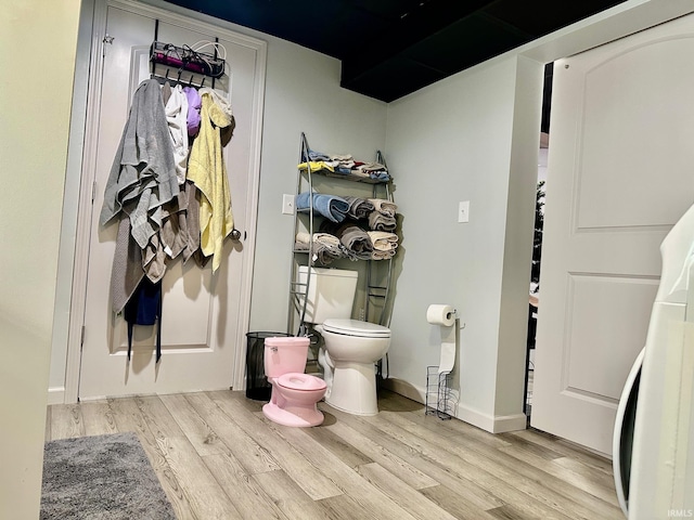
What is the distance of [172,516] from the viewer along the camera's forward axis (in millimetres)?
1370

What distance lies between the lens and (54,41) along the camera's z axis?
3.03 ft

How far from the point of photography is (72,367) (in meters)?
2.38

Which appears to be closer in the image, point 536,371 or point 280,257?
point 536,371

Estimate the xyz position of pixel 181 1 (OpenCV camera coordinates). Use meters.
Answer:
(-0.91, -1.42, 2.56)

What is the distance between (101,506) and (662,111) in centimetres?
256

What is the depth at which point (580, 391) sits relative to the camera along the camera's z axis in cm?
221

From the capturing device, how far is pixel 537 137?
248cm

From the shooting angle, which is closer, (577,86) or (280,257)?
(577,86)

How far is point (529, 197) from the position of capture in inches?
97.0

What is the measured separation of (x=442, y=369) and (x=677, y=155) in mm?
1469

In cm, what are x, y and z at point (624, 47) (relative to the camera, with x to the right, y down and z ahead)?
(127, -98, 214)

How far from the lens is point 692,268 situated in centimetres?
126

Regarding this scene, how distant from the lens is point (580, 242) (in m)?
2.26

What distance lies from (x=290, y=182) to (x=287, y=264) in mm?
521

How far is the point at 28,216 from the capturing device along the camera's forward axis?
0.90 metres

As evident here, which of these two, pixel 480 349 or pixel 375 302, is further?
pixel 375 302

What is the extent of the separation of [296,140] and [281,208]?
452 millimetres

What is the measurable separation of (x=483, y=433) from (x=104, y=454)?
1.70 meters

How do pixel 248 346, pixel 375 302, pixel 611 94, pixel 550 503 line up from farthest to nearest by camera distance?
pixel 375 302, pixel 248 346, pixel 611 94, pixel 550 503

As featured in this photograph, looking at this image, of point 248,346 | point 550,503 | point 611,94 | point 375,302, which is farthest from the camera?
point 375,302

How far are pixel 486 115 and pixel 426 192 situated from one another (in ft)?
1.93

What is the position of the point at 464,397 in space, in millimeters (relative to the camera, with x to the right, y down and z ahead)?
(637, 742, 2525)
